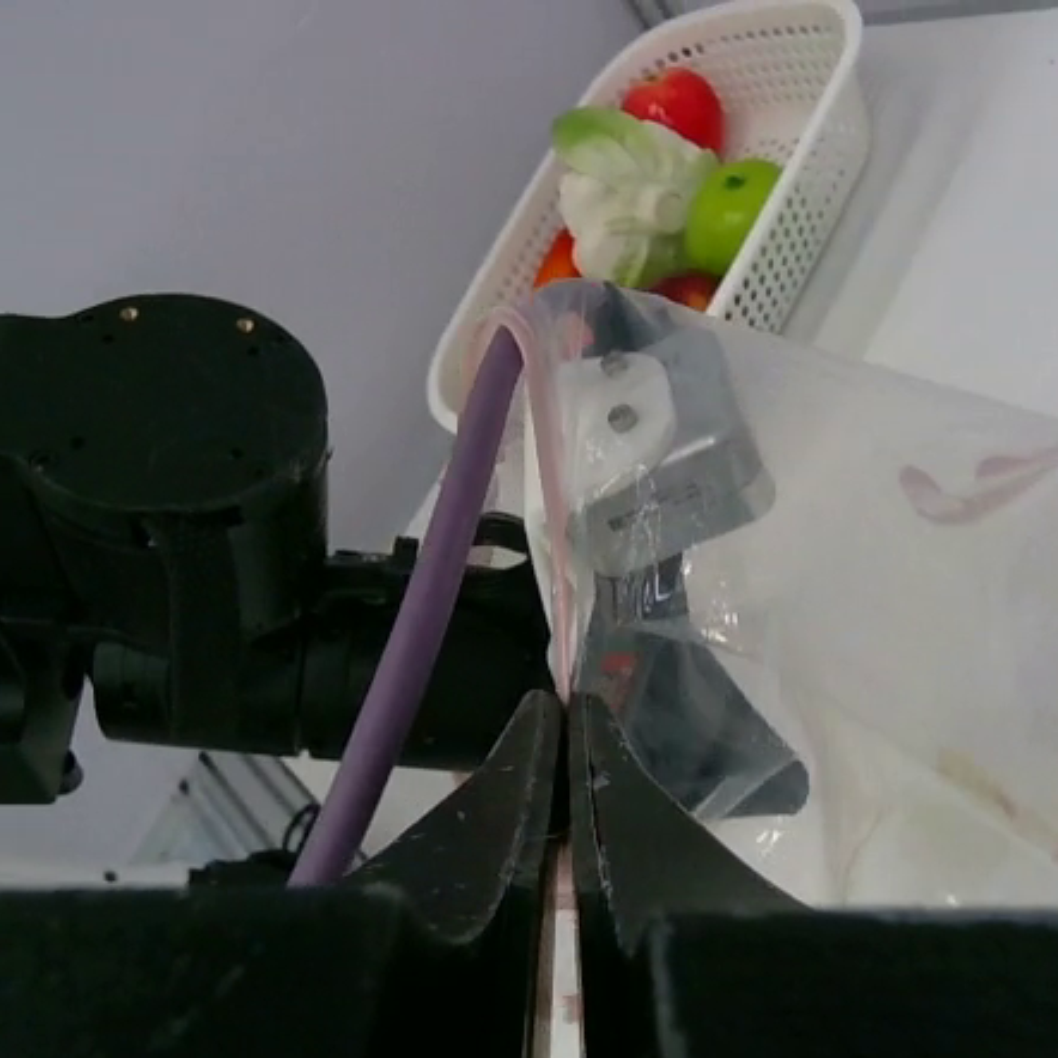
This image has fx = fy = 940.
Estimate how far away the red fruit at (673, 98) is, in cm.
69.2
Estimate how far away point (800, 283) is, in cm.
59.7
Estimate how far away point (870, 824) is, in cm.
44.1
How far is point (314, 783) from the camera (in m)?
0.70
